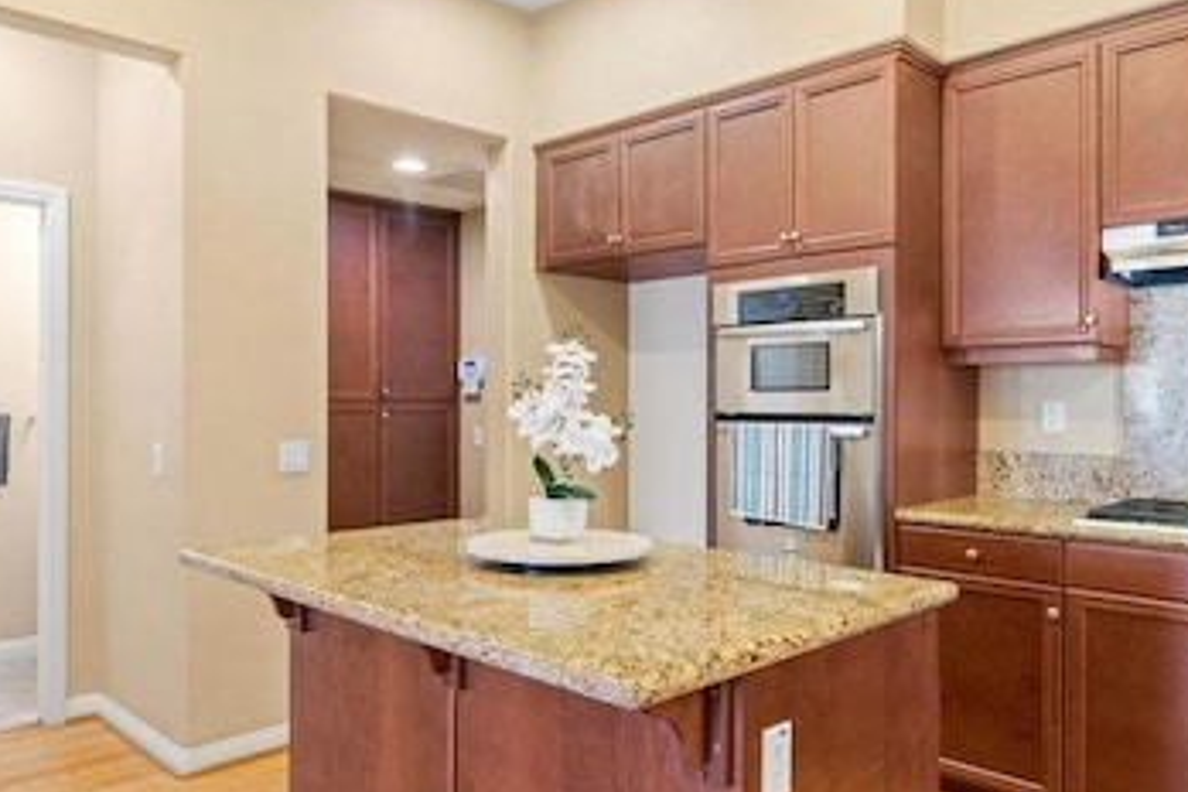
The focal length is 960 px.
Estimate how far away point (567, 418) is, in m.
2.096
